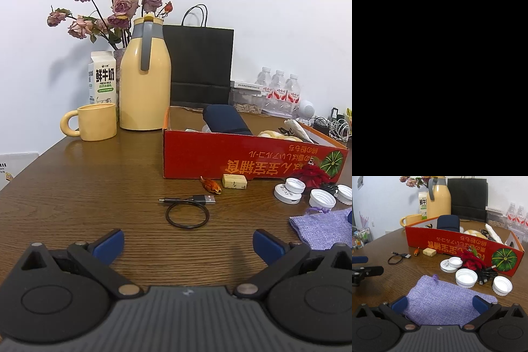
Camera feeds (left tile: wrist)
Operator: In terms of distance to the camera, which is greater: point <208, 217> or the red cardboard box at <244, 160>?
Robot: the red cardboard box at <244, 160>
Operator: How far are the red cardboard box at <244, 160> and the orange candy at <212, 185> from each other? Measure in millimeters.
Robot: ~62 mm
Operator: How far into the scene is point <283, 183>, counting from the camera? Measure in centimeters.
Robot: ~28.5 cm
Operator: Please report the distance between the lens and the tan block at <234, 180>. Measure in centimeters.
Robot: ~26.3 cm
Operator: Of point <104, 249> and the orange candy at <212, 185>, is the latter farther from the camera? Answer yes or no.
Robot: yes
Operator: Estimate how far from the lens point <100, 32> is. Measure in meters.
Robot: ~0.465 m
